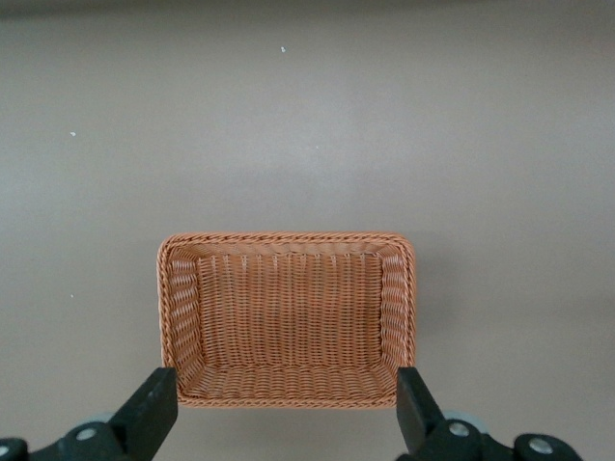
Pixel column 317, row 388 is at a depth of 0.53 m.
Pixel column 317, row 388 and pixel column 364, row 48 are 0.49 m apart.
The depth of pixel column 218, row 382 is 0.54 m.
